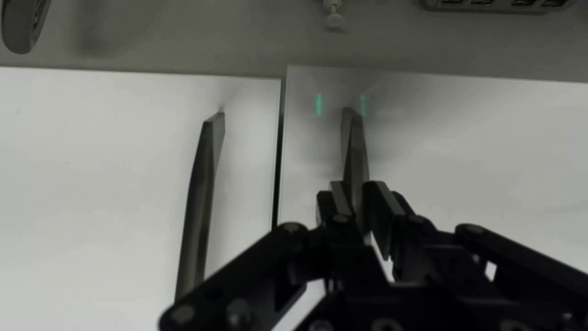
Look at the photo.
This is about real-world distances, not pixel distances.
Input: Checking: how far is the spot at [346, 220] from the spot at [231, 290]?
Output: distance from the spot at [346, 220] to the spot at [231, 290] is roughly 5.3 cm
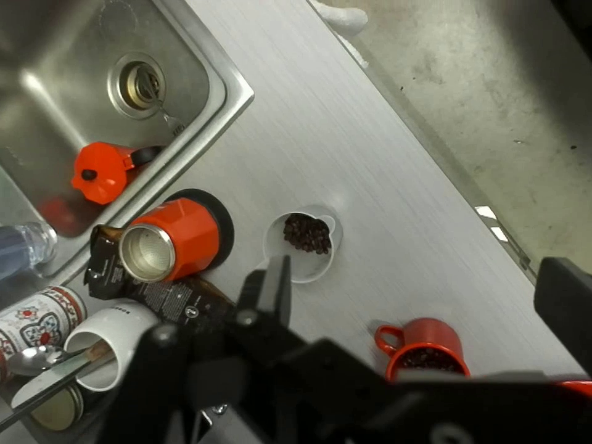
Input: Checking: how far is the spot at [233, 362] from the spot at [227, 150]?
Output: distance from the spot at [233, 362] to the spot at [227, 150] is roughly 53.2 cm
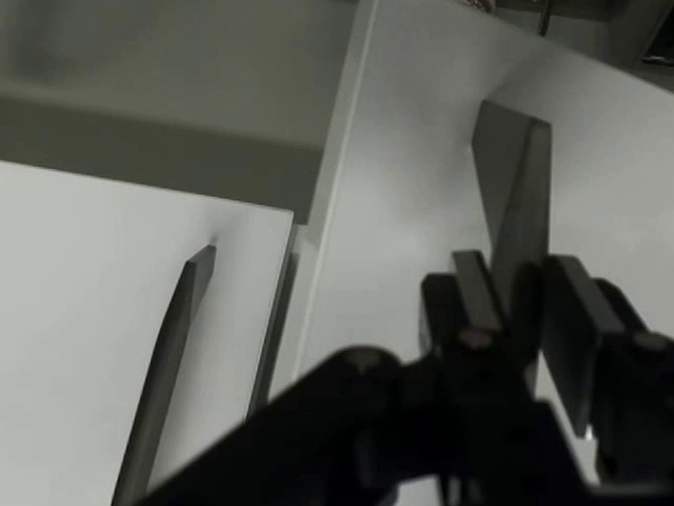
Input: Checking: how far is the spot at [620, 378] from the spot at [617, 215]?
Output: distance from the spot at [620, 378] to the spot at [617, 215] is roughly 10.3 cm
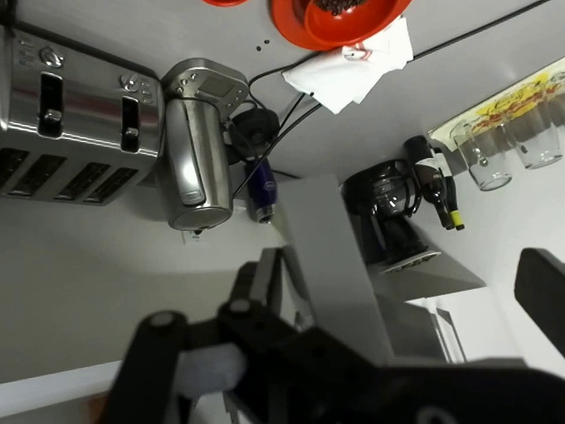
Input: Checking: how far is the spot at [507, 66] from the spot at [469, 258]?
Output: distance from the spot at [507, 66] to the spot at [469, 258] is roughly 51.9 cm
